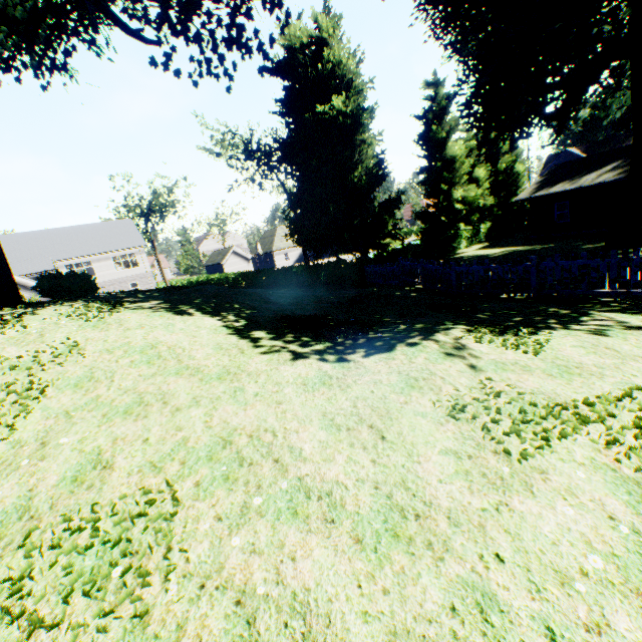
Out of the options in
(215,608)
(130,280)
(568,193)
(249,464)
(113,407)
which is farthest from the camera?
(130,280)

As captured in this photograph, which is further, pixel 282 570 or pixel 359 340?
pixel 359 340

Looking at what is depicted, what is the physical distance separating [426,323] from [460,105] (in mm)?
22166

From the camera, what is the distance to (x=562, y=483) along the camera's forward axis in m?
2.99

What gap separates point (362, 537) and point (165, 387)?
166 inches

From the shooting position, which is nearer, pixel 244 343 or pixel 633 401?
pixel 633 401

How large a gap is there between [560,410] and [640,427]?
73 cm

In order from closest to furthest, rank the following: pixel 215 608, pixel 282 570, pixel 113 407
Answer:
pixel 215 608 < pixel 282 570 < pixel 113 407

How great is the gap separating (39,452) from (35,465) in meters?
0.30

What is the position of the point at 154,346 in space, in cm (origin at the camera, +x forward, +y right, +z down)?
(710, -367, 57)

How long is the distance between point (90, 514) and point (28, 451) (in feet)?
6.09

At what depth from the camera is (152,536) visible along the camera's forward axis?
9.48 feet

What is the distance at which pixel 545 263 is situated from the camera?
902 centimetres

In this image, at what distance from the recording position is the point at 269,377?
221 inches

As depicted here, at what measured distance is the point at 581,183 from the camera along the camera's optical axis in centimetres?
2392

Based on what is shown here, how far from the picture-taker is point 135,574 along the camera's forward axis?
2.58m

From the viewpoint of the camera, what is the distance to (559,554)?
2436mm

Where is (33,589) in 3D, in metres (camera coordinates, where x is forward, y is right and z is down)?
(2.50, -2.24, 2.09)

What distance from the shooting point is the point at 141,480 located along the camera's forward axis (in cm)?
356

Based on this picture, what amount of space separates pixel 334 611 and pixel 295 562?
1.46 feet

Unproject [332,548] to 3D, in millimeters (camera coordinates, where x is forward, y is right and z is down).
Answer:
(2625, 94, 1858)

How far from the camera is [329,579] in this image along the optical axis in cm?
240

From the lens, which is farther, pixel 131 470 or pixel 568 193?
pixel 568 193
